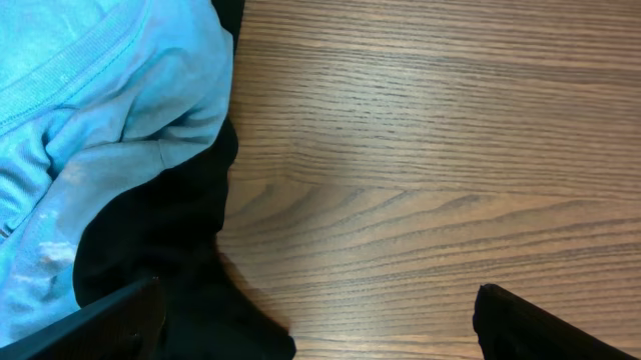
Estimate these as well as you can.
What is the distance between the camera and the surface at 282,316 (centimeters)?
24.6 cm
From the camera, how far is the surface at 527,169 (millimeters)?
231 mm
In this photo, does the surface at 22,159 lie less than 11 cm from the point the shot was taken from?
No
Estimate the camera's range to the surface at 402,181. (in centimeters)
22.7 cm
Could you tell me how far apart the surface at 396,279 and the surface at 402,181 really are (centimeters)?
7.6 cm
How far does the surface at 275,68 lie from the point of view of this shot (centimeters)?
20.4 cm
